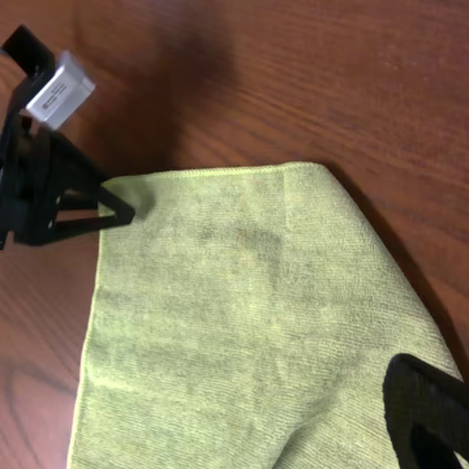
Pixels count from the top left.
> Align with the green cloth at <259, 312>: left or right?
Right
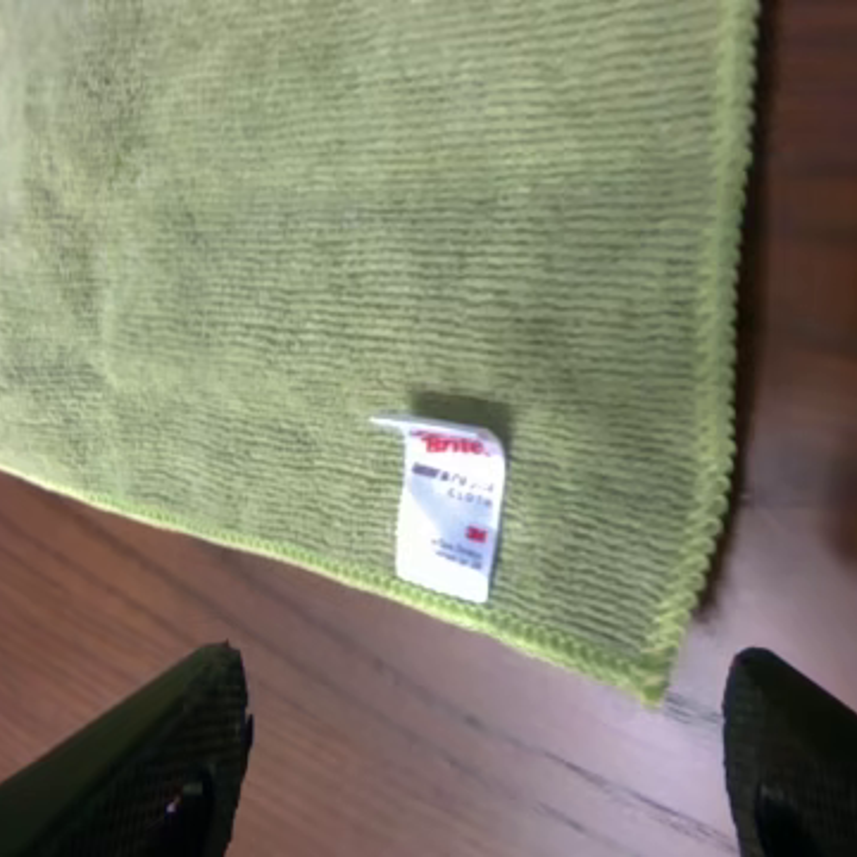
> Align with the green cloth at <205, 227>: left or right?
Left
